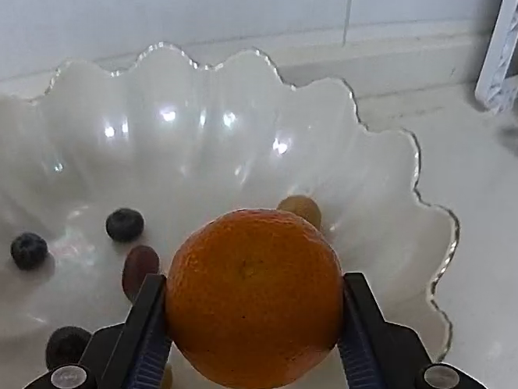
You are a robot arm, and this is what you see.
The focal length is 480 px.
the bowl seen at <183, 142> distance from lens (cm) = 32.0
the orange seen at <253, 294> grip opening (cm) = 3.9
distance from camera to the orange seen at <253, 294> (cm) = 9.8
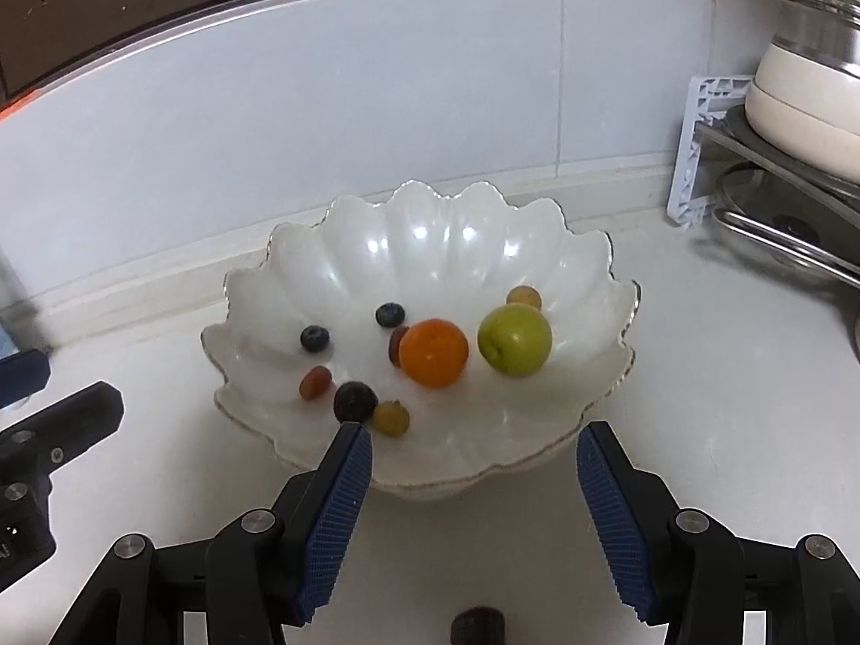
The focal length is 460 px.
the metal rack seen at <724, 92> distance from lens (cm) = 36.3
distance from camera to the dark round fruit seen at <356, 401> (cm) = 27.5
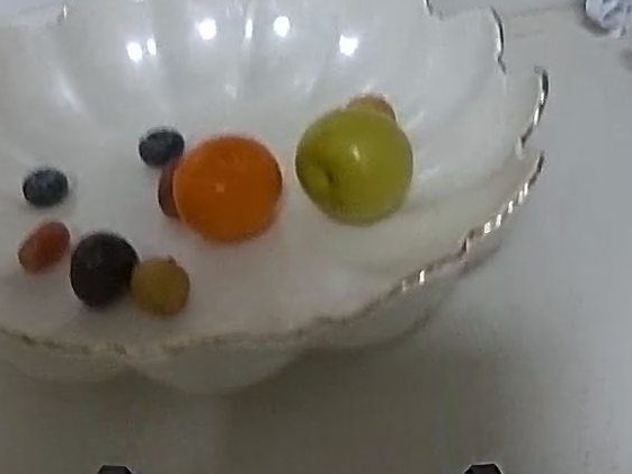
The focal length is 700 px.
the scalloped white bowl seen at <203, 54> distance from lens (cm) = 37.0
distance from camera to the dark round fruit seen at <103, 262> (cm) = 26.2
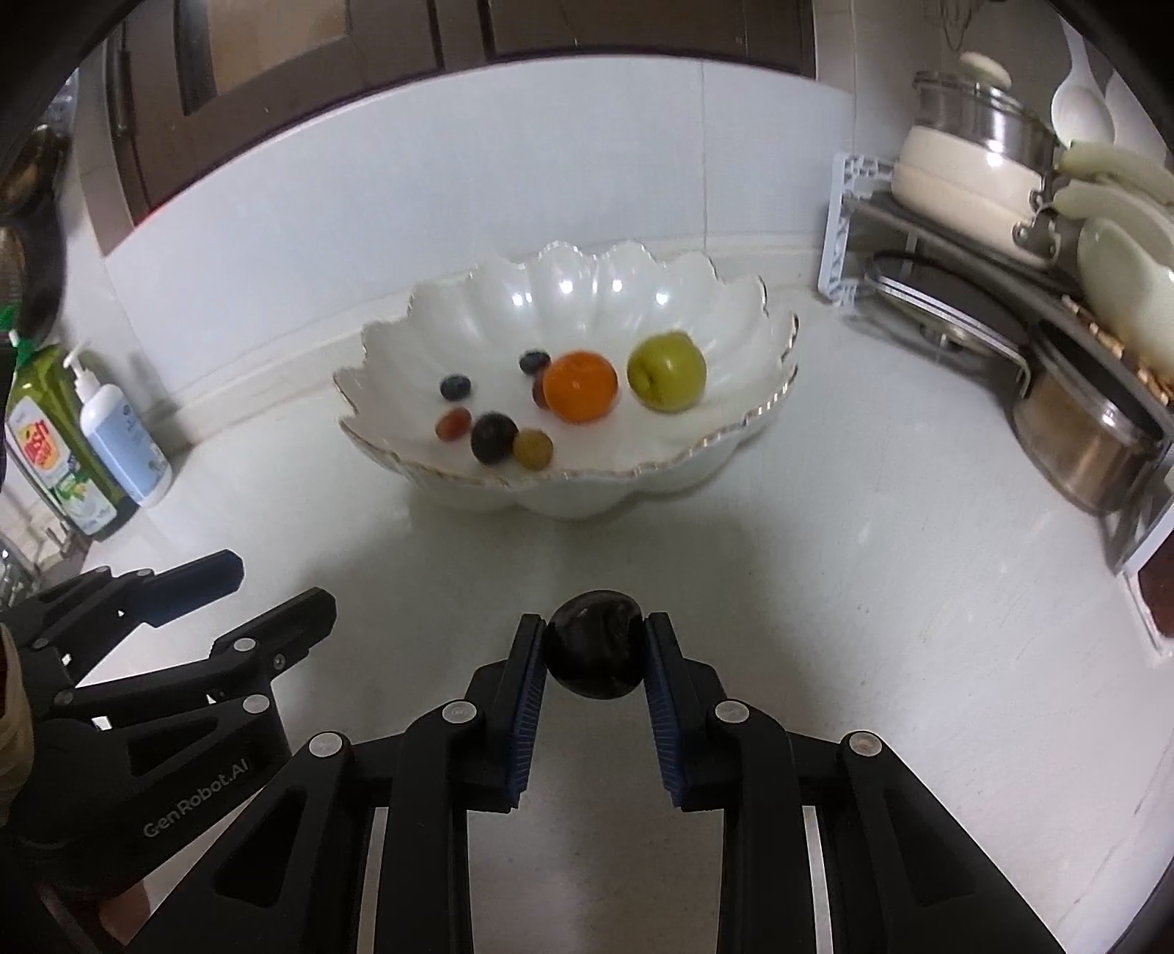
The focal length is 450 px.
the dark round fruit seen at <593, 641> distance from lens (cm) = 11.0
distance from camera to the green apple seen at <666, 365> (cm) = 25.0
